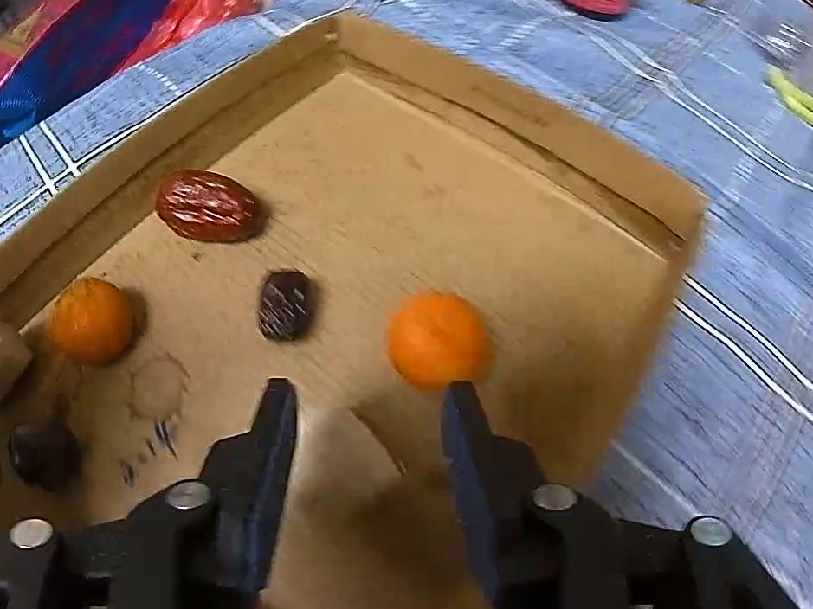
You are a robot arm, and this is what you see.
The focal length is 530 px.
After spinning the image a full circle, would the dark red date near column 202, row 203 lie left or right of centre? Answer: left
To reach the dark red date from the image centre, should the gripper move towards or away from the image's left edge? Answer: towards
